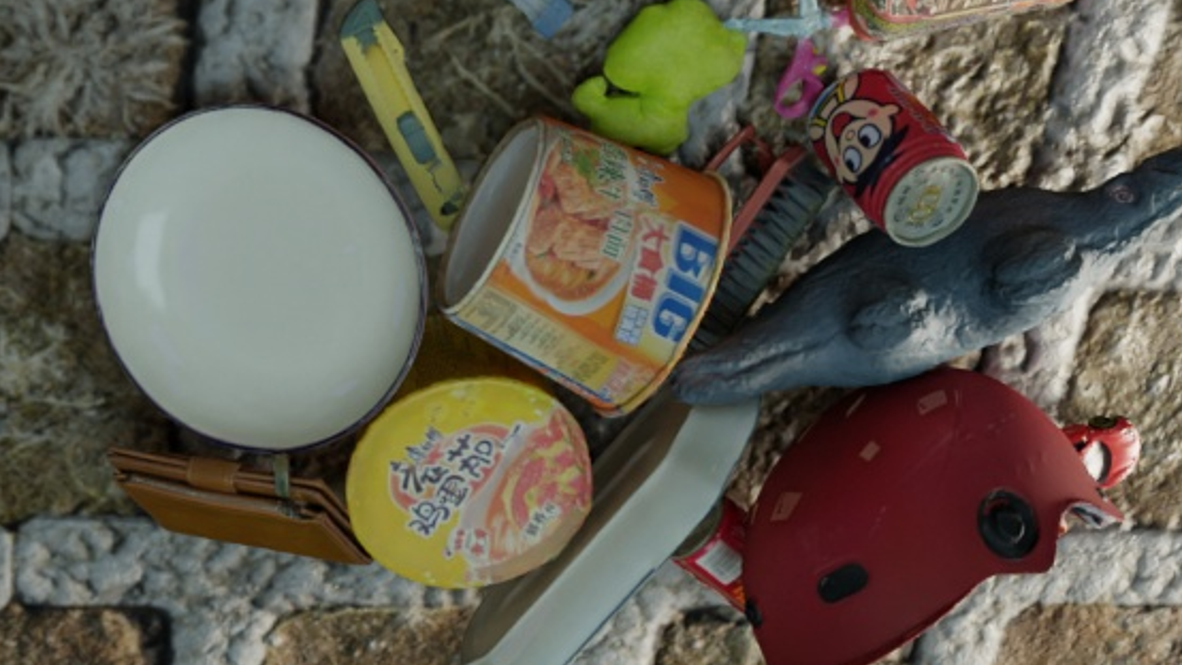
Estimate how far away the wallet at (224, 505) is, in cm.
109.8
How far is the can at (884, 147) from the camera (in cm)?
111.0
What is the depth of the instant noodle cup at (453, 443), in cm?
112.5
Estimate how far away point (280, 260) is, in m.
1.040
